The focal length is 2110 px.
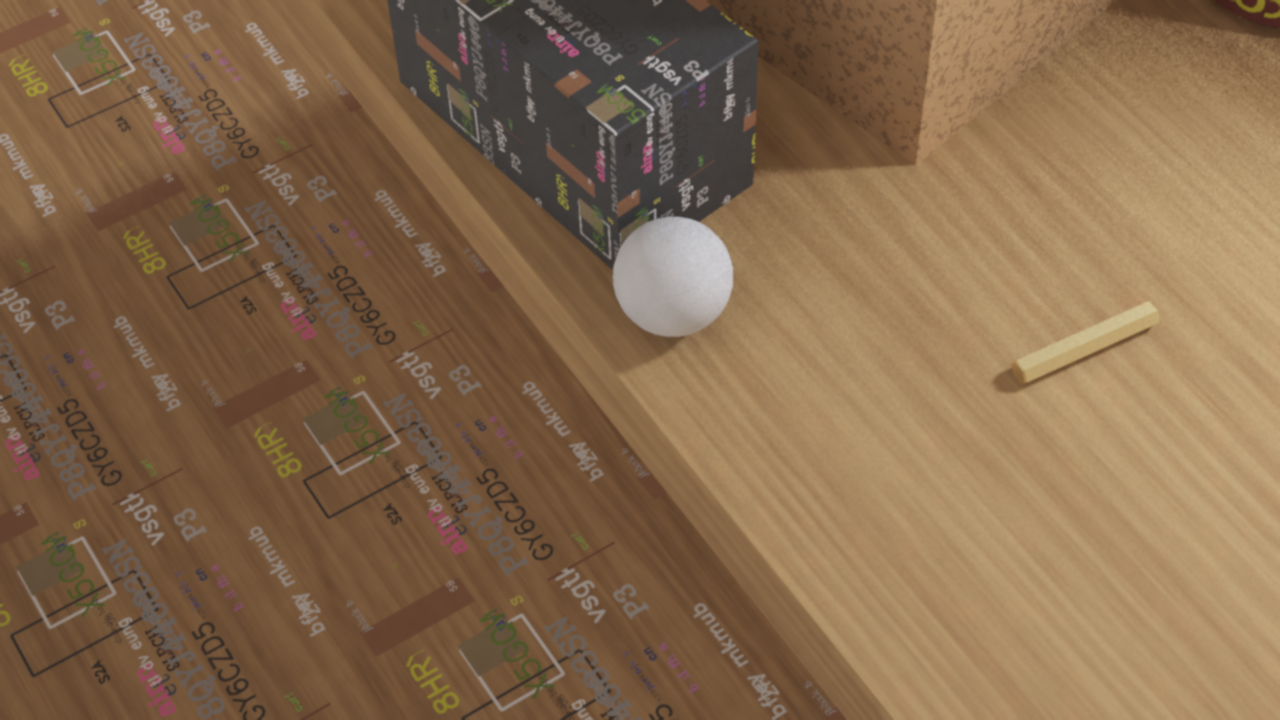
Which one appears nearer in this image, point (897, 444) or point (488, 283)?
point (897, 444)

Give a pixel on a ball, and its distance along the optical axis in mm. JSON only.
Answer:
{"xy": [673, 276], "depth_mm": 683}

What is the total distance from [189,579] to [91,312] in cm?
27.2

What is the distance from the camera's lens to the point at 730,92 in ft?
2.301

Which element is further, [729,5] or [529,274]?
[729,5]

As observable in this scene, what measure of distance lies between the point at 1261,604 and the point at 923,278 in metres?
0.159

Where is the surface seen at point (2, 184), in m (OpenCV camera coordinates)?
(-0.537, -0.148, 1.780)

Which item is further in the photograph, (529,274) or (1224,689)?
(529,274)

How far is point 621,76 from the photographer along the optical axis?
684mm

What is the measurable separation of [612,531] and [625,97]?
0.912 meters

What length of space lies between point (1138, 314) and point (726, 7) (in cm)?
19.5

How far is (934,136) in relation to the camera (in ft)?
2.471

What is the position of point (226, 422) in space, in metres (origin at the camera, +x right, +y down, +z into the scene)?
(-0.319, 0.048, 1.631)

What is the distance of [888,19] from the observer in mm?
716

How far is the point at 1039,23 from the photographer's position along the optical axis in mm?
762

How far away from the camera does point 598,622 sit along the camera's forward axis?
152.1 centimetres

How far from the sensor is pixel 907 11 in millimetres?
706

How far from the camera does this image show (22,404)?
1645 millimetres
